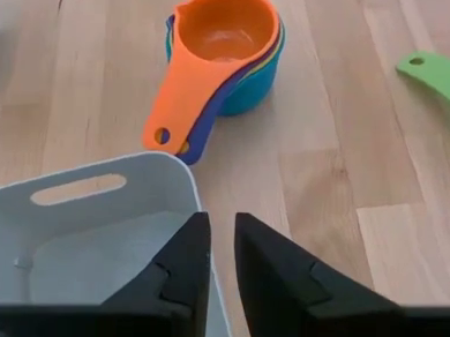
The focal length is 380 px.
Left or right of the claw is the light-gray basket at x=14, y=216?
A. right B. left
B. left
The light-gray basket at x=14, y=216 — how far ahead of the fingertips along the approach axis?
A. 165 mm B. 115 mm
B. 115 mm
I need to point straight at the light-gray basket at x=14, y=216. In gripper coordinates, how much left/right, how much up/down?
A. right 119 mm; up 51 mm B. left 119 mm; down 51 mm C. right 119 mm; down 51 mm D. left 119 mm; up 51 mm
B. left 119 mm; down 51 mm
